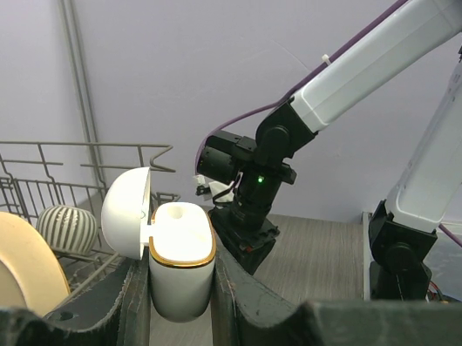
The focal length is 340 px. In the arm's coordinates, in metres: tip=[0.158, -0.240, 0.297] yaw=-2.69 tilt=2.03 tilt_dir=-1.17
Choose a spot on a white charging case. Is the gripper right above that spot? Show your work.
White charging case: at (180, 237)
Where the gripper would land: (181, 251)
Error right in the image ≈ 0.002 m
Error up in the image ≈ -0.025 m (measured in the arm's xy plane; from this camera angle, the point appears above the landing spot)
Image right, in the arm's axes = (cos(yaw), sin(yaw)) = (cos(-2.69), sin(-2.69)) = (-0.900, -0.436)
Image up, in the arm's axes = (-sin(yaw), cos(yaw)) = (0.436, -0.900)
Move = error right * image right + error up * image up = 0.002 * (-0.900, -0.436) + (-0.025) * (0.436, -0.900) = (-0.013, 0.022) m
New position = tip + move = (0.158, -0.240) + (-0.013, 0.022) = (0.145, -0.218) m
Distance to move = sqrt((-0.013)^2 + 0.022^2) = 0.026 m
Lined up (within 0.02 m)? 0.026 >= 0.02, so no
